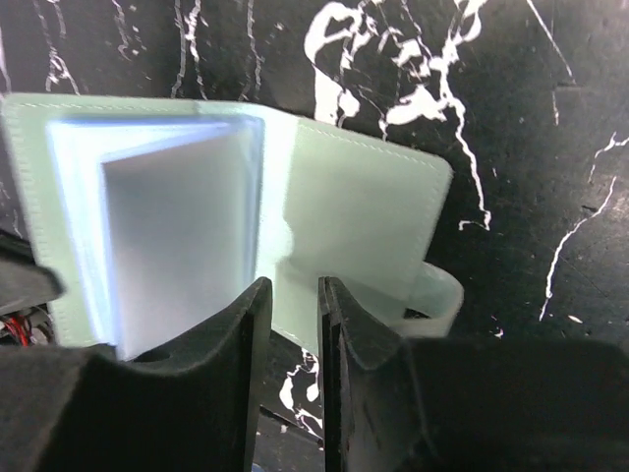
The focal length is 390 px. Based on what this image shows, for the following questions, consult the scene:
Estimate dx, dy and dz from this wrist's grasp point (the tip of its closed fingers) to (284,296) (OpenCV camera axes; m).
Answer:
(-0.006, 0.010, 0.033)

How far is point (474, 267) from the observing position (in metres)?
0.139

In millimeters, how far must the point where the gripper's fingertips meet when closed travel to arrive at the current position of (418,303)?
50

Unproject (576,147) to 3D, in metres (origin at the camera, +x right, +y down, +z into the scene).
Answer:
(0.075, -0.027, 0.110)

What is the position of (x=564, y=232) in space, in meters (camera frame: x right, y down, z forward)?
(0.079, -0.002, 0.121)

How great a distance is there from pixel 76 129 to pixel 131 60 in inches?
2.76

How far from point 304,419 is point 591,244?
0.568ft

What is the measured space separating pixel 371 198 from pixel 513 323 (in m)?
0.070

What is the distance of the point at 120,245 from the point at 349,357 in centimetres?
8.4

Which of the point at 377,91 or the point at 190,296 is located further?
the point at 190,296

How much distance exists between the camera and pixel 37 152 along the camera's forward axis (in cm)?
12.2

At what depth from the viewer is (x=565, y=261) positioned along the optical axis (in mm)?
125

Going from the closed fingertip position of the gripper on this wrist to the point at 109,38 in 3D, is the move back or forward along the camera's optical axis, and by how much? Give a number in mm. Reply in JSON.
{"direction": "forward", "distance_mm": 20}

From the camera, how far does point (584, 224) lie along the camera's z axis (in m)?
0.118

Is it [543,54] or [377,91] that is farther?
[377,91]

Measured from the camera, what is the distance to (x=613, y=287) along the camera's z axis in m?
0.122

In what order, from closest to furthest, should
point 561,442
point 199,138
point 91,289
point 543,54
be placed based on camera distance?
point 561,442
point 543,54
point 199,138
point 91,289

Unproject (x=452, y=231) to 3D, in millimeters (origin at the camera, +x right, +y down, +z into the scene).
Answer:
(49, -3, 137)

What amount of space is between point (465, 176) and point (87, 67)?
7.00 inches

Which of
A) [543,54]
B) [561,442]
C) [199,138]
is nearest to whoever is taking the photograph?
[561,442]

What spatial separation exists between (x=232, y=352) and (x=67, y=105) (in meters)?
0.098

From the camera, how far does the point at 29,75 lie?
0.203 m

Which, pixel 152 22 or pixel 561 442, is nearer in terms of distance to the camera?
pixel 561 442

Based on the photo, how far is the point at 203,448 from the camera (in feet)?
0.203

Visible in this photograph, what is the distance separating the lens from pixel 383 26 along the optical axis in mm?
119

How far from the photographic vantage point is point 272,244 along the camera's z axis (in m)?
0.171

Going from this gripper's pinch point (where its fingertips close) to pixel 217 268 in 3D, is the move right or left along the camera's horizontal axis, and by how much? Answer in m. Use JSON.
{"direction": "left", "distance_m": 0.032}
